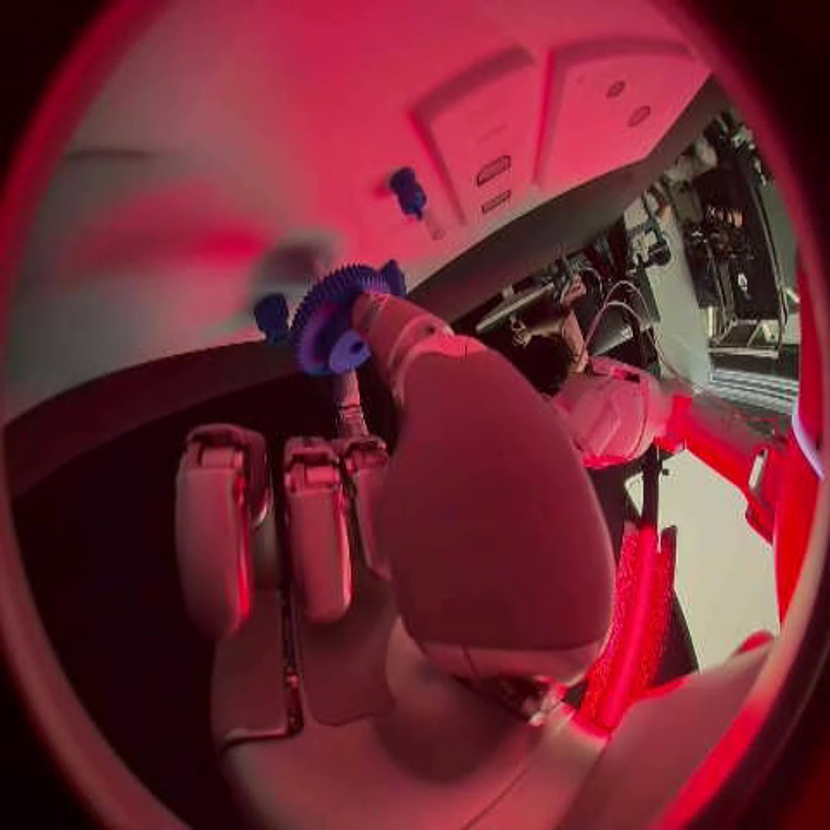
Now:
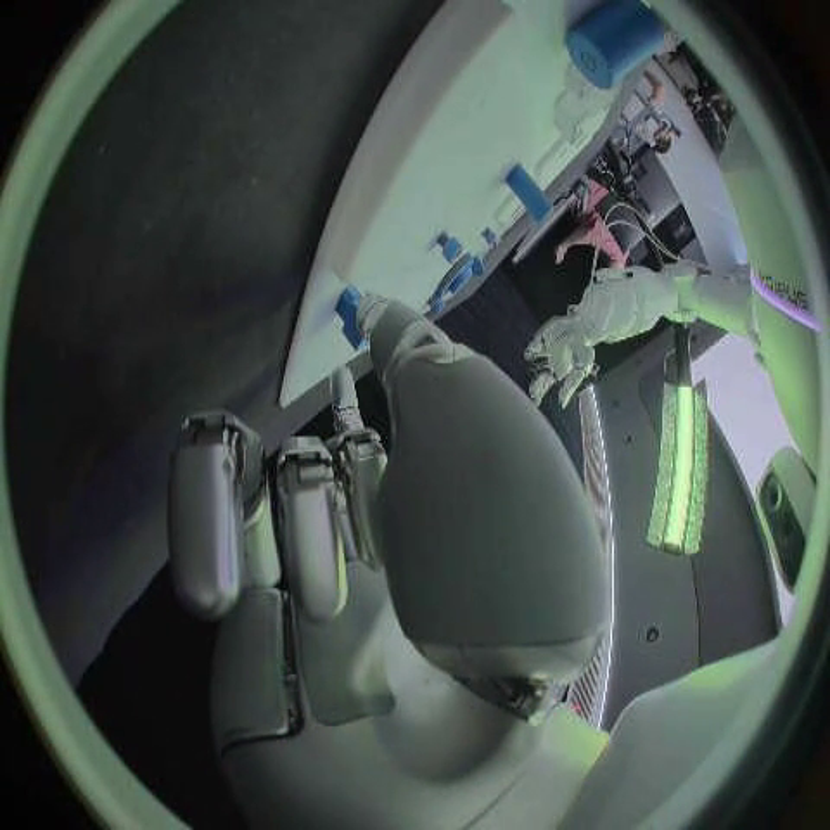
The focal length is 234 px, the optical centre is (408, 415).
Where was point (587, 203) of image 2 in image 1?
[564, 295]
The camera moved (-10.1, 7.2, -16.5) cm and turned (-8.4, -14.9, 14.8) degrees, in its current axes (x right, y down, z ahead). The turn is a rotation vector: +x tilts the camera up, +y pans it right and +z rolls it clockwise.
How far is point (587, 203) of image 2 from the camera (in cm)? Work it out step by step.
In image 1: (564, 295)
Lens distortion: too large to triangulate
Estimated depth ≈ 91.4 cm
